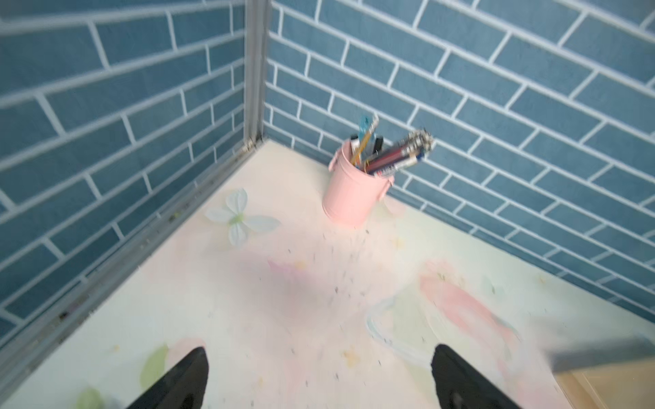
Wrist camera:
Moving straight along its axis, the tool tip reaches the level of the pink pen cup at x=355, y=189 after 27.3 cm.
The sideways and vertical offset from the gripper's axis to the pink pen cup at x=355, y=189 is 5.5 cm right and 3.5 cm down.
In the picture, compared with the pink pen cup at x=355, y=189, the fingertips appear lower.
